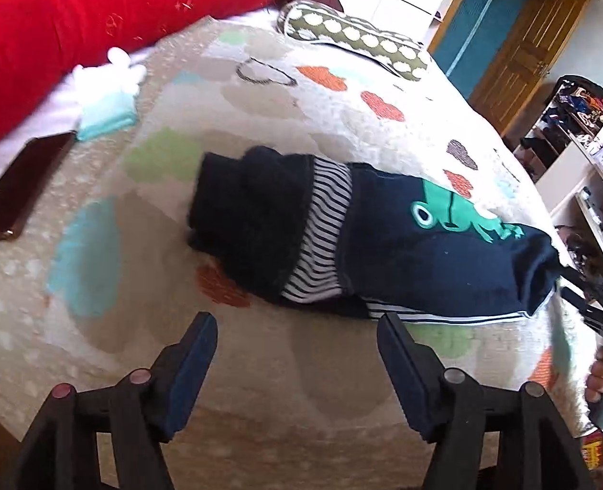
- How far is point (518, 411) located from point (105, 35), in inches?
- About 20.7 in, straight-line.
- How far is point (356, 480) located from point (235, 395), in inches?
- About 4.8 in, straight-line.
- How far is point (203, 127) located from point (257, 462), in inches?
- About 12.2 in, straight-line.
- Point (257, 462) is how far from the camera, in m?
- 0.152 m from the camera.
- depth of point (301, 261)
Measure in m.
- Depth: 0.194 m.
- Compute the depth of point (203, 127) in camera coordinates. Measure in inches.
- Estimated at 11.3 in.
